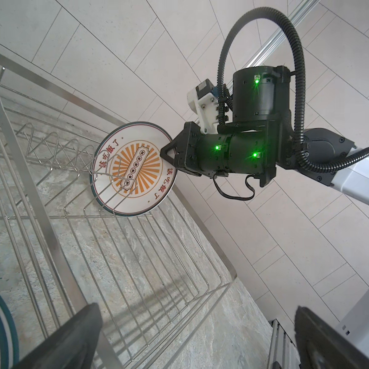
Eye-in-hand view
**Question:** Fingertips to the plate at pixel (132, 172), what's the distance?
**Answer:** Approx. 34.9 centimetres

